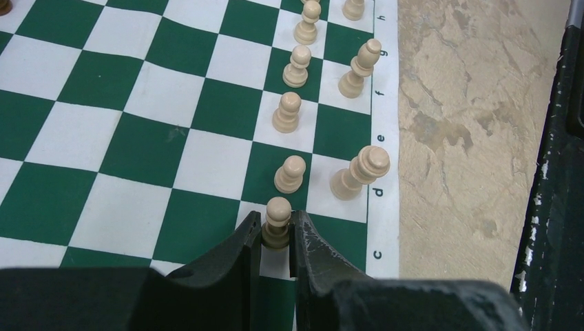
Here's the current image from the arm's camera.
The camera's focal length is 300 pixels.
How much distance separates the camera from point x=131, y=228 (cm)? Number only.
14.6

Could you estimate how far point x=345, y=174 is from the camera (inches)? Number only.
6.3

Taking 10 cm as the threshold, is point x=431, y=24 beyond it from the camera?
Yes.

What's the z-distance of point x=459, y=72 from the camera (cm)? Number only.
23.4

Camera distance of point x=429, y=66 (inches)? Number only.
9.0

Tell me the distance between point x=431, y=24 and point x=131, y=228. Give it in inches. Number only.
10.5

